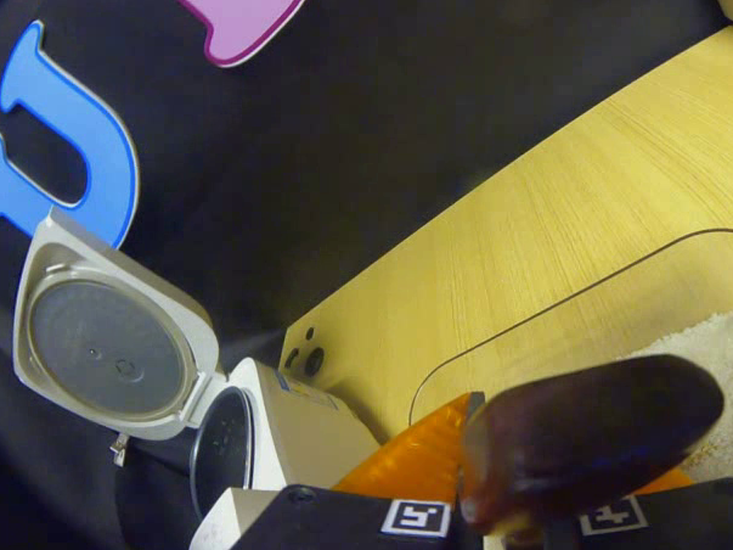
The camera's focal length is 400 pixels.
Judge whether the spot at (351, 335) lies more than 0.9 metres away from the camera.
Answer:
No
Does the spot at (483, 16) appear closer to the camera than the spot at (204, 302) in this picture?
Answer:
Yes
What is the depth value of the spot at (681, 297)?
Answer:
Around 0.206 metres
